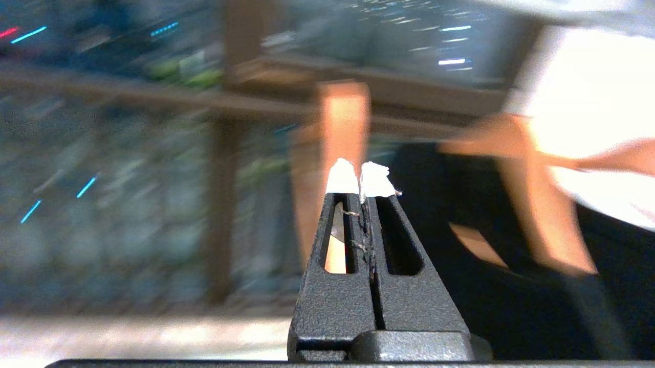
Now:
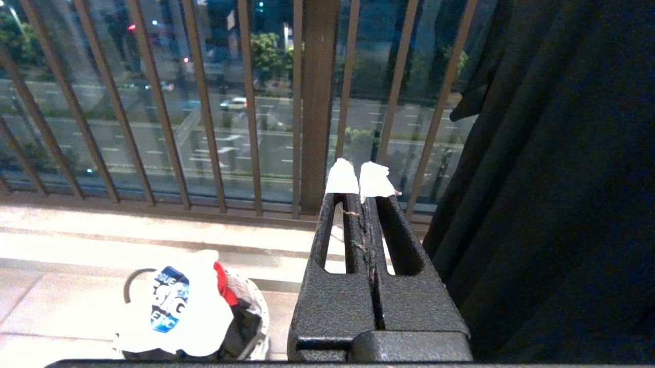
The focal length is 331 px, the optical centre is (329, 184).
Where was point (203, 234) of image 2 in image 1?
[103, 335]
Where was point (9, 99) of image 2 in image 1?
out of view
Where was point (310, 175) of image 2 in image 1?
[222, 265]
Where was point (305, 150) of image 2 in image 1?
[216, 246]
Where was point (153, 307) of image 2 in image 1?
out of view
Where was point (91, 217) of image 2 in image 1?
out of view
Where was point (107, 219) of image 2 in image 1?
out of view
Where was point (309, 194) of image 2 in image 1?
[221, 283]
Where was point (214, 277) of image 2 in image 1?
out of view
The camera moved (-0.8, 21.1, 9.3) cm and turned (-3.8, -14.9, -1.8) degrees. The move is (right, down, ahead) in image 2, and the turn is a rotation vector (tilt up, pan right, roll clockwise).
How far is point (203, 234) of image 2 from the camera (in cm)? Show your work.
Same point in image 1: (103, 335)
Lens distortion: small
Without the rotation = (103, 335) rotated by (3.8, 14.9, 1.8) degrees = (213, 288)
Parallax in y = 288 - 234 = 54 px
Pixels from centre = 288 - 184 = 104 px
Depth = (focal length * move down - pixels from centre * move ahead) / parallax = (331 * 21.1 - 104 * 9.3) / 54 = (6984.1 - 967.2) / 54 = 6016.9 / 54 = 111.4 cm
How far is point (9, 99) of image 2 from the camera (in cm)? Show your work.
Same point in image 1: out of view, so can't triangulate
Depth by eye ≈ 96.2 cm
